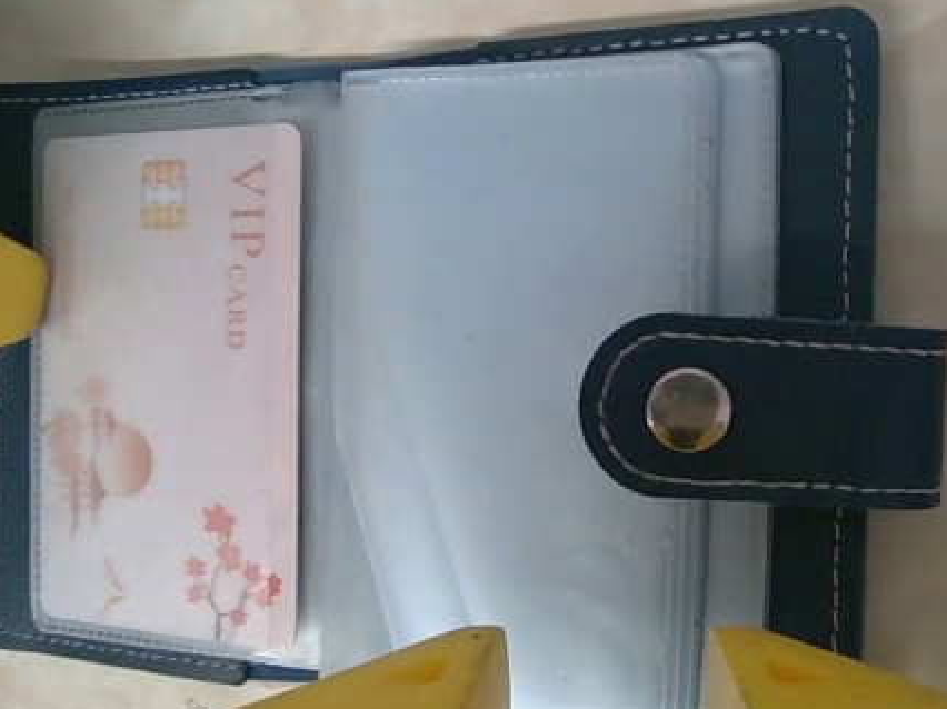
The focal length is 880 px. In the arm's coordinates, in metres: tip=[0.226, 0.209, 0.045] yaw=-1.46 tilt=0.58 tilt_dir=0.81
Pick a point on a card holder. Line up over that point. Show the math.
Card holder: at (823, 174)
Spot straight below the gripper: (696, 583)
Gap right in the image ≈ 0.017 m
Gap up in the image ≈ 0.056 m
Image right, in the arm's axes = (cos(yaw), sin(yaw)) = (cos(-1.46), sin(-1.46)) = (0.111, -0.994)
Image up, in the arm's axes = (-sin(yaw), cos(yaw)) = (0.994, 0.111)
Move = gap right × image right + gap up × image up = 0.017 × (0.111, -0.994) + 0.056 × (0.994, 0.111) = (0.058, -0.011) m
New position = tip + move = (0.226, 0.209) + (0.058, -0.011) = (0.284, 0.198) m
Distance to move = √(0.058² + (-0.011)²) = 0.059 m
Lined up to begin with (within 0.02 m)? 0.059 ≥ 0.02, so no
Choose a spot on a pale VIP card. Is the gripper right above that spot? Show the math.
Pale VIP card: at (167, 398)
Spot straight below the gripper: (696, 583)
Gap right in the image ≈ -0.091 m
Gap up in the image ≈ 0.023 m
Image right, in the arm's axes = (cos(yaw), sin(yaw)) = (cos(-1.46), sin(-1.46)) = (0.111, -0.994)
Image up, in the arm's axes = (-sin(yaw), cos(yaw)) = (0.994, 0.111)
Move = gap right × image right + gap up × image up = -0.091 × (0.111, -0.994) + 0.023 × (0.994, 0.111) = (0.013, 0.093) m
New position = tip + move = (0.226, 0.209) + (0.013, 0.093) = (0.239, 0.302) m
Distance to move = √(0.013² + 0.093²) = 0.094 m
Lined up (within 0.02 m)? 0.094 ≥ 0.02, so no
